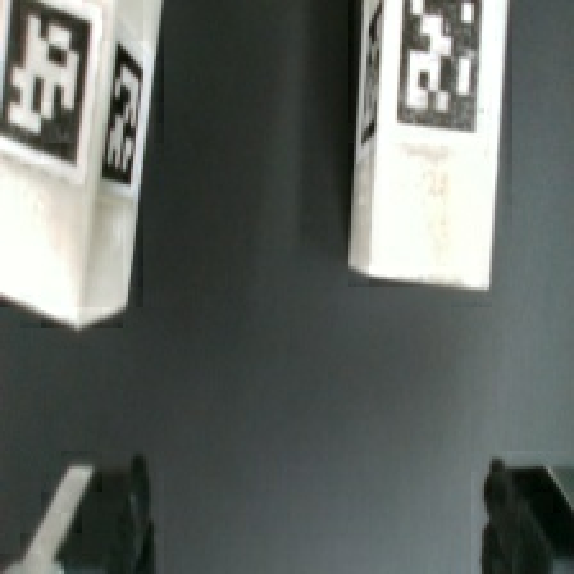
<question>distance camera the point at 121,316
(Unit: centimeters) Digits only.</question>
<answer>13.1</answer>
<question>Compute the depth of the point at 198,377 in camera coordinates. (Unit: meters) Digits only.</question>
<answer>0.132</answer>
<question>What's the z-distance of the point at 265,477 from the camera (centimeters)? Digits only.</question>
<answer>13.4</answer>
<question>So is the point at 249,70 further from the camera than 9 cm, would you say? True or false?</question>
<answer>True.</answer>
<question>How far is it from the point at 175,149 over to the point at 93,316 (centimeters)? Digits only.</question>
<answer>3.9</answer>
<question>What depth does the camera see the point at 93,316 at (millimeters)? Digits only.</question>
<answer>107</answer>
